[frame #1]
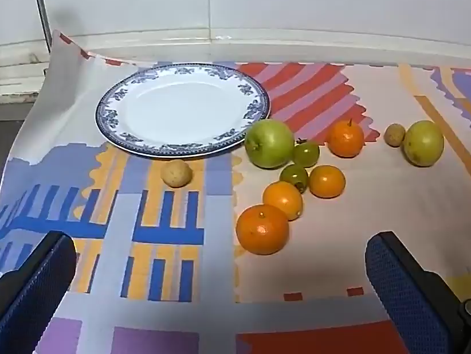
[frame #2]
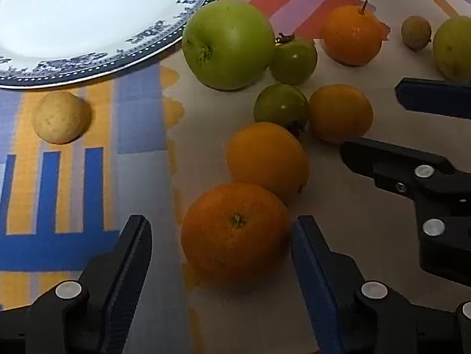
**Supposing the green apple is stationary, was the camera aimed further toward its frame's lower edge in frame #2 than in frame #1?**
yes

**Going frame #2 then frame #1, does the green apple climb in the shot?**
no

